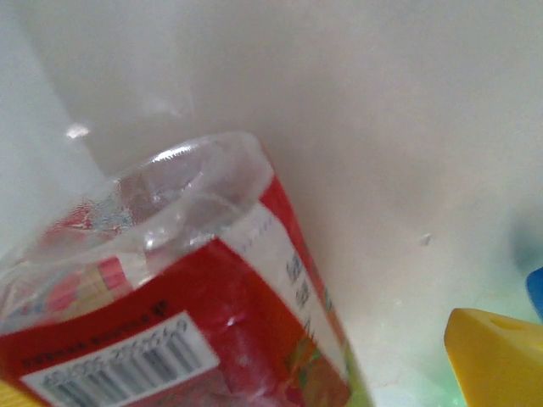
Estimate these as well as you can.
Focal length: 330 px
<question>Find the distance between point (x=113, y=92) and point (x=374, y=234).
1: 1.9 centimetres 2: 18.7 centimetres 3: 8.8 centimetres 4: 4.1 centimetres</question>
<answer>3</answer>
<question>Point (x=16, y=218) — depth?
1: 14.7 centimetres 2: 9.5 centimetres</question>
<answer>2</answer>
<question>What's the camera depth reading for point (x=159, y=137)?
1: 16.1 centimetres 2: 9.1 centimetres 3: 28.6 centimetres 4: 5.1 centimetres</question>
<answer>2</answer>
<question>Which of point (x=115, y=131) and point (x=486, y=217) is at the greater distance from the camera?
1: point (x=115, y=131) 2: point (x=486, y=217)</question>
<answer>2</answer>
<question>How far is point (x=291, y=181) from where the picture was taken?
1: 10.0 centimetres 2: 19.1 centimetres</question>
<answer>1</answer>
